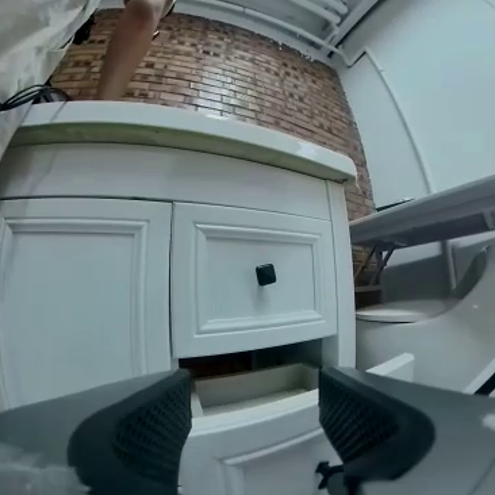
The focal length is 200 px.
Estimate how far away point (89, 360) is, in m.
0.207
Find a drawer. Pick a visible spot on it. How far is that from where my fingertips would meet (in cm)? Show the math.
Where the fingertips would meet: at (263, 357), depth: about 11.0 cm
Drawer: at (223, 310), depth: about 28.2 cm
Ahead = object depth - fingertip depth = 28.2 - 11.0 = 17.2 cm
Right of the fingertips: about -4.4 cm
Down from the fingertips: about 1.3 cm
Total distance = sqrt(ahead^2 + right^2 + down^2) = sqrt(17.2^2 + (-4.4)^2 + 1.3^2) = 17.8 cm
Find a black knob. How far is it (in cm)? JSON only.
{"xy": [265, 273], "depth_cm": 29.3}
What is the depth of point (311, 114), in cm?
103.2
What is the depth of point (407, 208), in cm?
46.4
